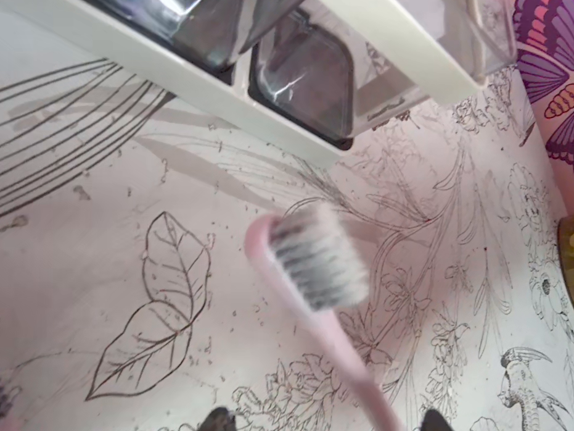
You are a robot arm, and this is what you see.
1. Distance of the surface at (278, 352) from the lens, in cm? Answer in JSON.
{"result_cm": 18.8}
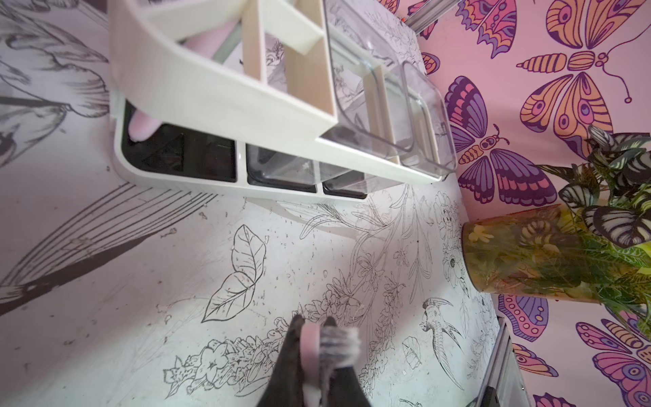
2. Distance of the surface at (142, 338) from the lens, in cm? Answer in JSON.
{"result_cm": 12.7}
